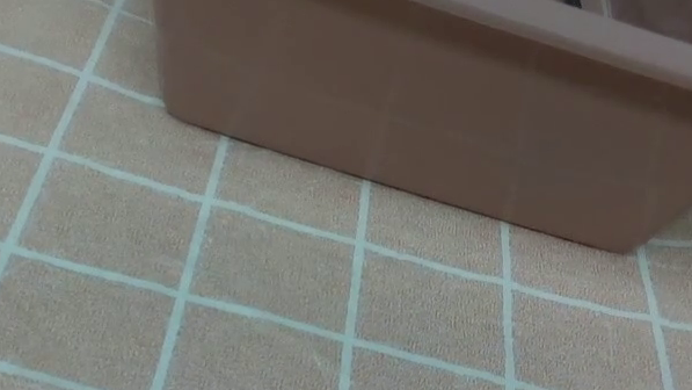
1. Give a pixel on the box, and its distance along the optical axis in cm.
[464, 82], 28.9 cm
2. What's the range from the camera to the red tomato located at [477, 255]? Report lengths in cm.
can't see any red tomato
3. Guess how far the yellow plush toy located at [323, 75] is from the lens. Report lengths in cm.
no yellow plush toy visible
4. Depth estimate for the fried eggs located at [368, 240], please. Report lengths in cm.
not in frame
